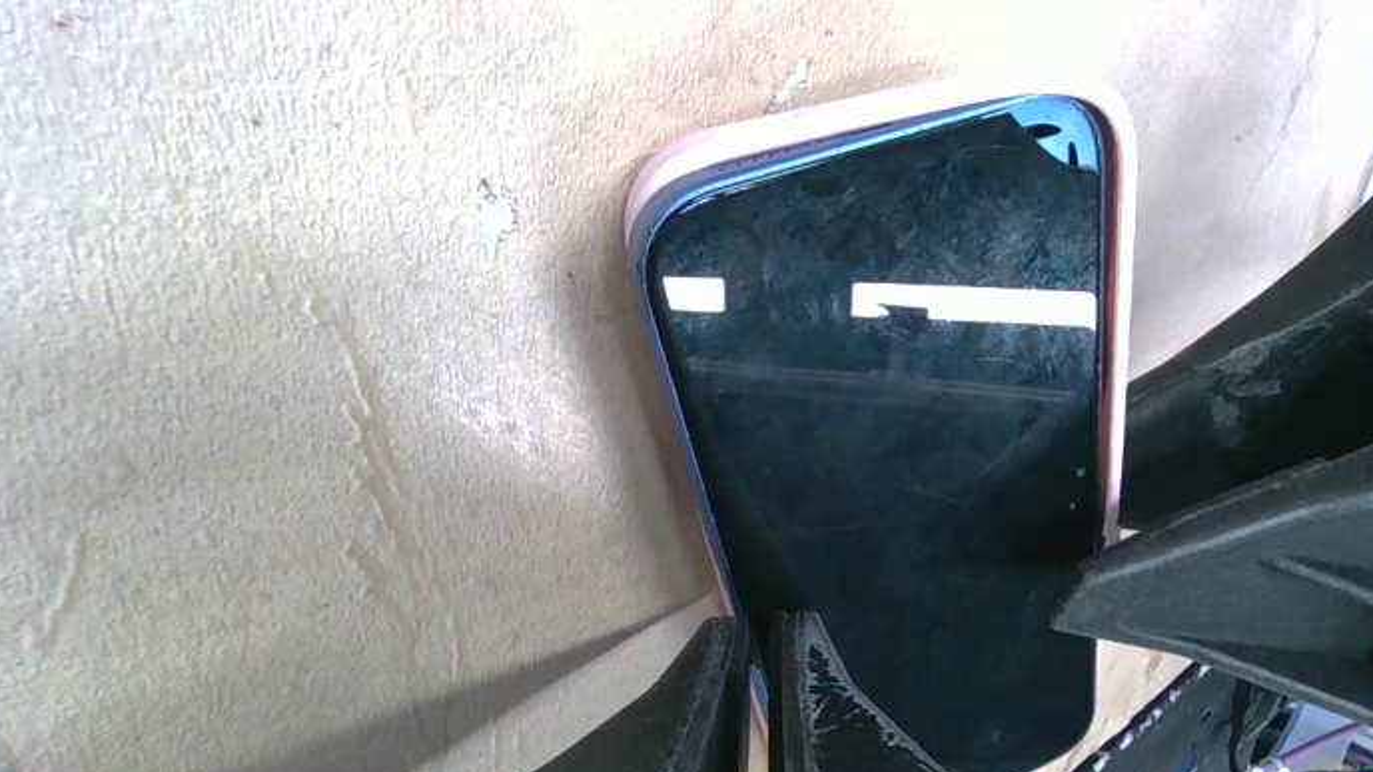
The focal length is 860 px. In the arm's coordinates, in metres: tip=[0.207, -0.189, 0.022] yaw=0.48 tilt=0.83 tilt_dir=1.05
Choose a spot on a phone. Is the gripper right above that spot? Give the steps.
Phone: at (883, 238)
Spot straight below the gripper: (705, 592)
Error right in the picture ≈ 0.017 m
Error up in the picture ≈ 0.065 m
Picture right, in the arm's axes = (cos(yaw), sin(yaw)) = (cos(0.48), sin(0.48)) = (0.887, 0.462)
Picture up, in the arm's axes = (-sin(yaw), cos(yaw)) = (-0.462, 0.887)
Move = error right × picture right + error up × picture up = 0.017 × (0.887, 0.462) + 0.065 × (-0.462, 0.887) = (-0.015, 0.066) m
New position = tip + move = (0.207, -0.189) + (-0.015, 0.066) = (0.192, -0.123) m
Length of the move = √((-0.015)² + 0.066²) = 0.068 m
Lined up (within 0.02 m)? 0.068 ≥ 0.02, so no
